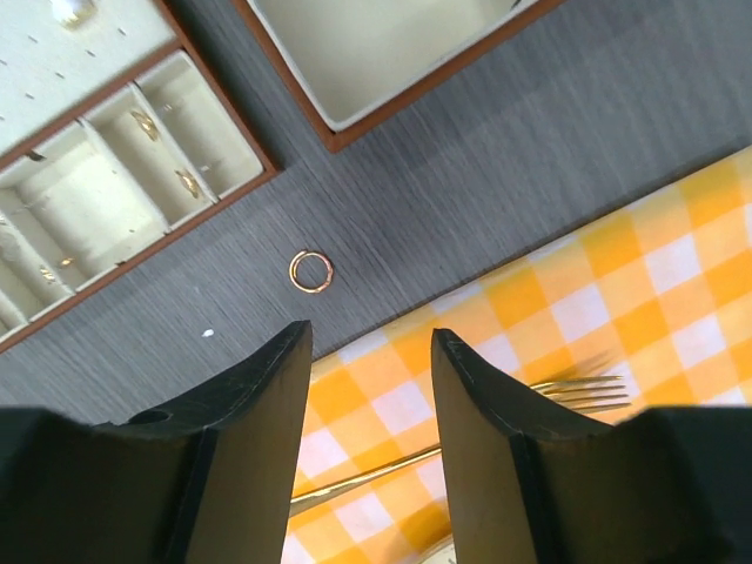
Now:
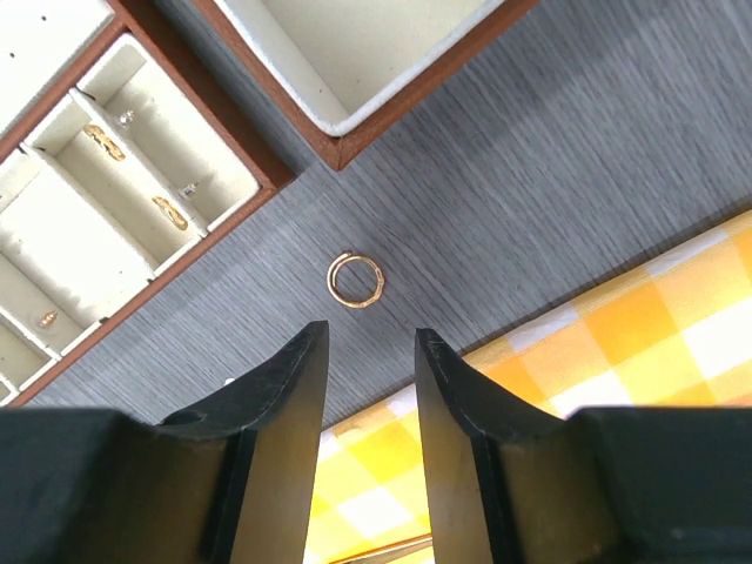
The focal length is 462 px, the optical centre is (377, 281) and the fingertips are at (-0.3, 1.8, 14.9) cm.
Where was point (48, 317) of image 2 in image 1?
[65, 261]
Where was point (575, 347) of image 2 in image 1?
[479, 313]
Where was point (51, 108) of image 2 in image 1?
[110, 94]
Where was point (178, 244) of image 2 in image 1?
[188, 209]
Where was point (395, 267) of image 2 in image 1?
[351, 245]
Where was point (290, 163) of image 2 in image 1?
[281, 159]
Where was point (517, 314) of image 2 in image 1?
[438, 287]
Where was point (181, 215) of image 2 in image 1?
[197, 185]
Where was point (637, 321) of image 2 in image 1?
[521, 296]
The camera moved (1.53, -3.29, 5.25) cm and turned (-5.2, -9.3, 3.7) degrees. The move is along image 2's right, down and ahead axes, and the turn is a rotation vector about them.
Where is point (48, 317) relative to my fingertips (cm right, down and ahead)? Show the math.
In image 1: (65, 261)
Lens distortion: small
Without the rotation = (65, 261) rotated by (5.2, 9.3, -3.7) degrees = (161, 239)
Parallax in x = 161 - 48 = 113 px
Pixels from centre = 161 - 377 = -216 px
Depth = (focal length * move right - pixels from centre * move ahead) / parallax = (462 * 1.53 - (-216) * 5.25) / 113 = (706.86 - (-1134)) / 113 = 1840.86 / 113 = 16.3 cm
Right of the camera ~ -11.8 cm
Down from the camera ~ 1.3 cm
From the fingertips = (right, down, depth) - fingertips = (-11.8, 1.3, 16.3) - (-0.3, 1.8, 14.9) = (-11.5, -0.5, 1.4) cm
Is that point where the fingertips would close? no
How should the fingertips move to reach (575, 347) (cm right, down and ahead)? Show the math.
In image 1: (479, 313)
Lens distortion: small
Without the rotation = (479, 313) rotated by (5.2, 9.3, -3.7) degrees = (562, 262)
Parallax in y = 262 - 347 = -85 px
Pixels from centre = 262 - 281 = -19 px
Depth = (focal length * move down - pixels from centre * move ahead) / parallax = (462 * (-3.29) - (-19) * 5.25) / (-85) = (-1519.98 - (-99.75)) / (-85) = -1420.23 / (-85) = 16.7 cm
Right of the camera = (x - centre x) * depth / focal length = (575 - 377) * 16.7 / 462 = 7.2 cm
Down from the camera = (y - centre y) * depth / focal length = (347 - 281) * 16.7 / 462 = 2.4 cm
From the fingertips = (right, down, depth) - fingertips = (7.2, 2.4, 16.7) - (-0.3, 1.8, 14.9) = (7.5, 0.6, 1.8) cm
Is that point where the fingertips would close? no
